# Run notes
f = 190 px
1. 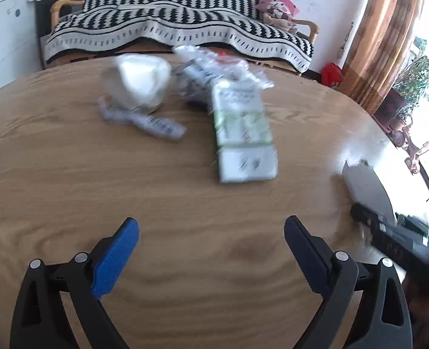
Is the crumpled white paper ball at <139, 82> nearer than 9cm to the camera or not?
no
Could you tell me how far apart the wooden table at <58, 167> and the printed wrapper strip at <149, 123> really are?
10.5cm
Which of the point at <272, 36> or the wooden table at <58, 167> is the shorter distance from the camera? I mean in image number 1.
the wooden table at <58, 167>
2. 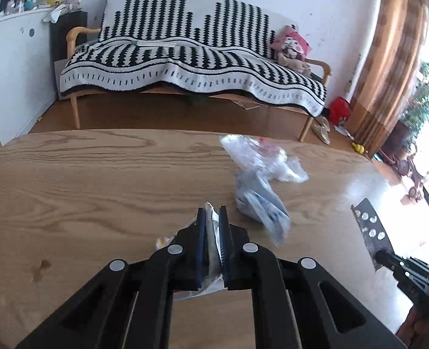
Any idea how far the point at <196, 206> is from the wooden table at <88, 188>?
16.3cm
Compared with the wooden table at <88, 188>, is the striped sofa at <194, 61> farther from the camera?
yes
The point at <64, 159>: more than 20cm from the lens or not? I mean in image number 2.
yes
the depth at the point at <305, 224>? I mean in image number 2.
26.6cm
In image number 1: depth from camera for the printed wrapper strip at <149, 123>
17.5cm
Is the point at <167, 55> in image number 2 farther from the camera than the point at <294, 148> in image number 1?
yes
